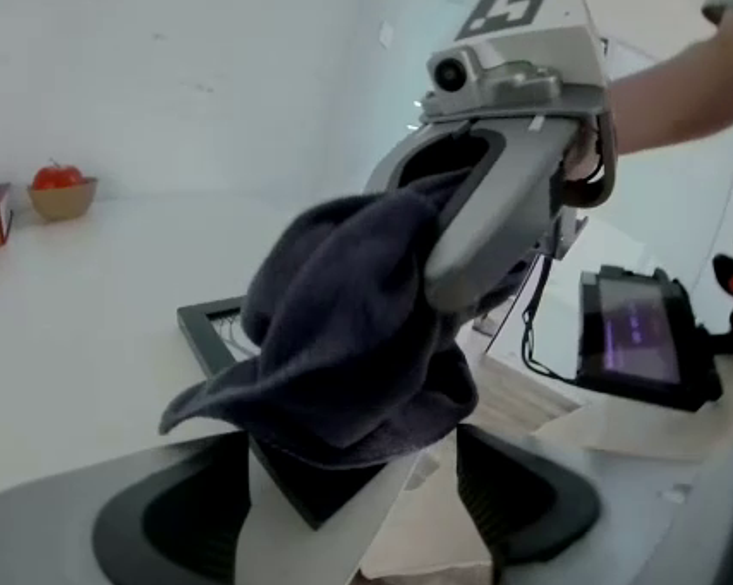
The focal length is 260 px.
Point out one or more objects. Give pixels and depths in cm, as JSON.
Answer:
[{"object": "hanging cloth", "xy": [345, 328], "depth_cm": 8.6}]

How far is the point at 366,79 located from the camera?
80.0 centimetres

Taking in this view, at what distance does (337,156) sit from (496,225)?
0.912 m

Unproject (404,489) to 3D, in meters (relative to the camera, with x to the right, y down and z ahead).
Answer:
(0.022, 0.104, 0.115)

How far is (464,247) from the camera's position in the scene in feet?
0.325

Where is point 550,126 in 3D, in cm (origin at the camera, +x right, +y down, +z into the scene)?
(9.6, -8.8, 10.9)

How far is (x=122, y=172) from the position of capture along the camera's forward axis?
0.353 m

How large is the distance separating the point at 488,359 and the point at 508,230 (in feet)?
6.853

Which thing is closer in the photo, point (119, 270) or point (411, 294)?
point (411, 294)

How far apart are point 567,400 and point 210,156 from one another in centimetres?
262.7

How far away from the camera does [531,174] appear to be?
102mm

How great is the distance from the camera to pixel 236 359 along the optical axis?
13.8 centimetres

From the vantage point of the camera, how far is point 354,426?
0.298ft

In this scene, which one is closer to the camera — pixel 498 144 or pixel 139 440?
pixel 139 440

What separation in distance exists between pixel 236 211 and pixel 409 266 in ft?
1.519

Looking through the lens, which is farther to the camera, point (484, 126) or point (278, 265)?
point (484, 126)

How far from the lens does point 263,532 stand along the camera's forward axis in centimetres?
7.2

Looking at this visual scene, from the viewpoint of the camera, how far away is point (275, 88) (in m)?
0.552
